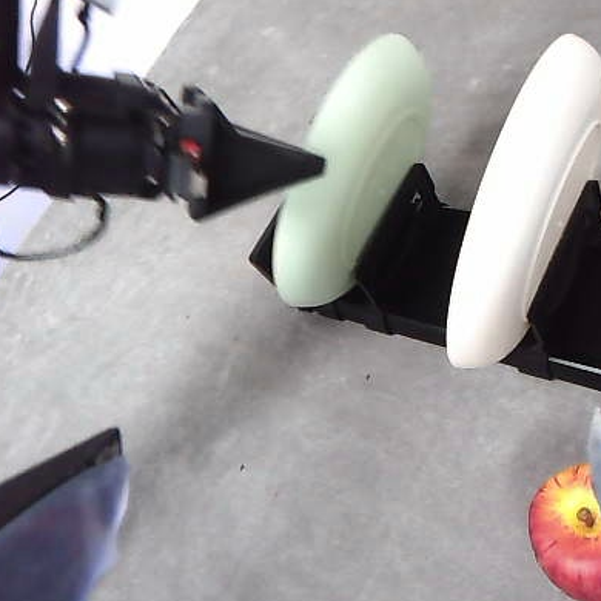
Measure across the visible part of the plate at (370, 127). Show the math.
Physical span ~ 18.7 cm
Opposite edges: (286, 301), (414, 46)
Span in pixels = sqrt((414 - 286)**2 + (301 - 46)**2) = 285 px
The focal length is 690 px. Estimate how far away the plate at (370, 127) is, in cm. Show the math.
Distance = focal length * physical span / span in pixels = 690 * 18.7 / 285 = 45.3 cm
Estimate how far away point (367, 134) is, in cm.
41.9
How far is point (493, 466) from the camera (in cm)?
45.5
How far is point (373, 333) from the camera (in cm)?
55.4
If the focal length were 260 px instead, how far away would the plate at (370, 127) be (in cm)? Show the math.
Distance = focal length * physical span / span in pixels = 260 * 18.7 / 285 = 17.1 cm
